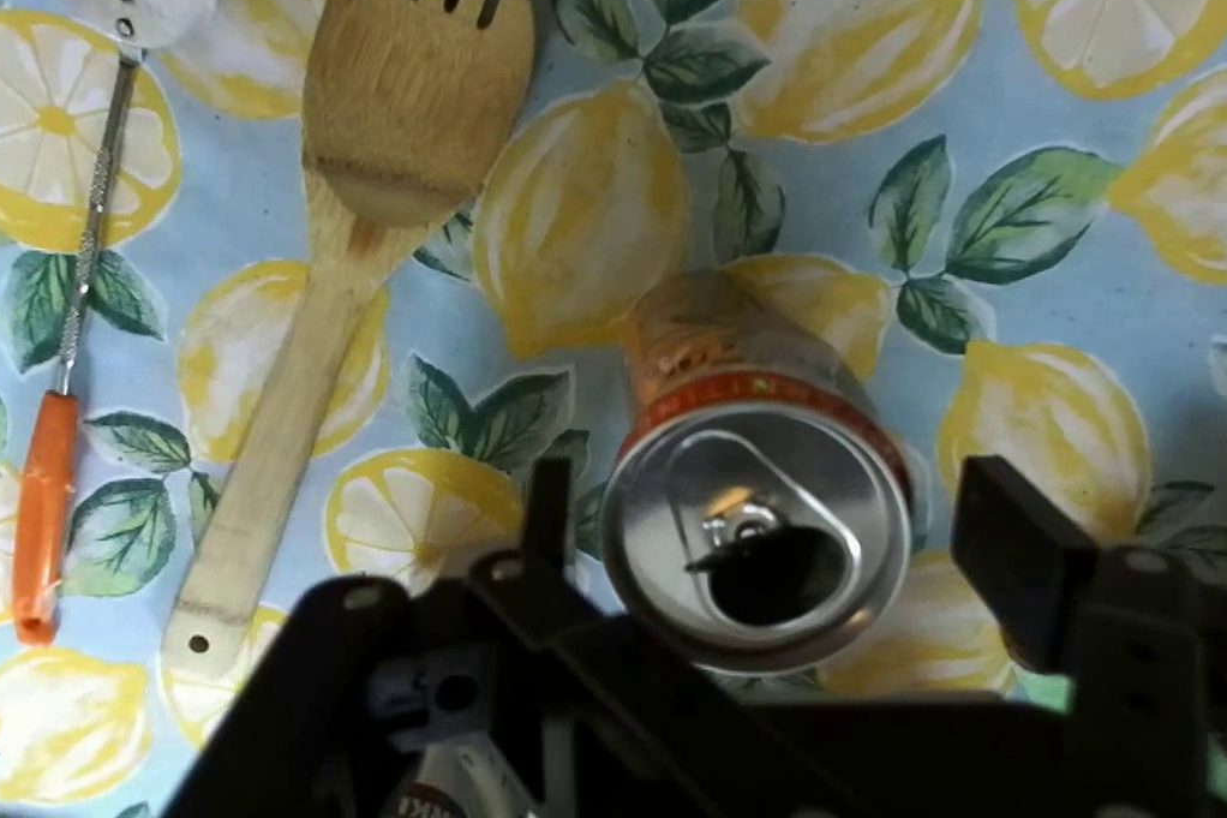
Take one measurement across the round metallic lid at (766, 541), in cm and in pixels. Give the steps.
True span ~ 5.4 cm
Edges: (640, 441), (870, 624)
Span in pixels = sqrt((870 - 640)**2 + (624 - 441)**2) = 294 px
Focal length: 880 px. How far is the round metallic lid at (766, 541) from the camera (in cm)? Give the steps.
Distance from the camera = focal length * true span / span in pixels = 880 * 5.4 / 294 = 16.2 cm
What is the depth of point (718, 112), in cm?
27.7
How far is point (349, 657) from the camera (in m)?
0.100
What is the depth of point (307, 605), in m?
0.111
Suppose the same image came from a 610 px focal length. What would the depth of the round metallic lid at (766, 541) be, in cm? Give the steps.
Distance from the camera = focal length * true span / span in pixels = 610 * 5.4 / 294 = 11.2 cm
